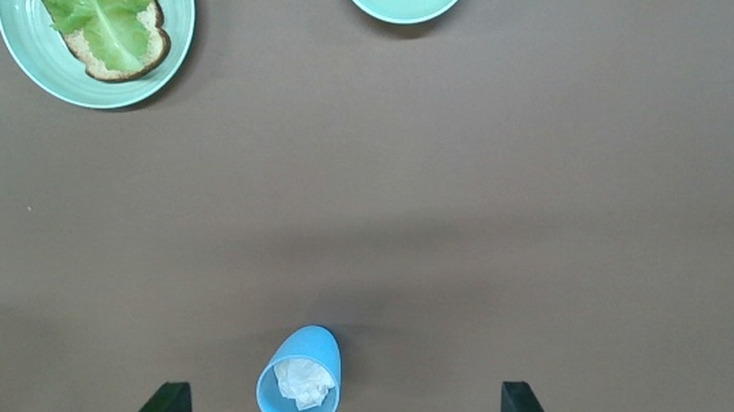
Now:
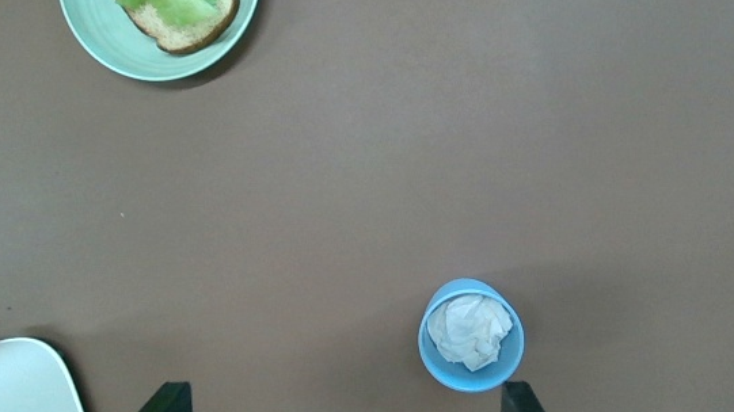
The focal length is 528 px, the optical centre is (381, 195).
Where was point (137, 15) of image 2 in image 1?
[70, 38]
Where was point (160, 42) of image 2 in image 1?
[89, 68]
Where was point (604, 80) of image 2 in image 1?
[466, 193]
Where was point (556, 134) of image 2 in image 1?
[418, 228]
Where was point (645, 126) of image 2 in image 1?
[489, 237]
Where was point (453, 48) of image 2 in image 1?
[350, 136]
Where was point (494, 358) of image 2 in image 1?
[319, 403]
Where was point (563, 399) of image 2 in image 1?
out of view
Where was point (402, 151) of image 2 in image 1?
[288, 211]
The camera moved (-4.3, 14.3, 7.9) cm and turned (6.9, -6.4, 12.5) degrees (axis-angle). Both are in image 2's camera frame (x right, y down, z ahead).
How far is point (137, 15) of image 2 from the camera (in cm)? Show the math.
Match in image 1: (70, 38)
Lens distortion: small
With the camera's turn undone = (70, 38) rotated by (-6.9, 6.4, -12.5) degrees = (132, 170)
Parallax in y = 170 - 15 = 155 px
Pixels from centre = 170 - 195 = -25 px
Depth = (focal length × move down - pixels from centre × move ahead) / parallax = (528 × 14.3 - (-25) × 7.9) / 155 = (7550.4 - (-197.5)) / 155 = 7747.9 / 155 = 50.0 cm
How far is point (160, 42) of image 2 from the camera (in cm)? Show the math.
Match in image 1: (89, 68)
Lens distortion: small
With the camera's turn undone = (89, 68) rotated by (-6.9, 6.4, -12.5) degrees = (153, 193)
Parallax in y = 193 - 42 = 151 px
Pixels from centre = 193 - 195 = -2 px
Depth = (focal length × move down - pixels from centre × move ahead) / parallax = (528 × 14.3 - (-2) × 7.9) / 151 = (7550.4 - (-15.8)) / 151 = 7566.2 / 151 = 50.1 cm
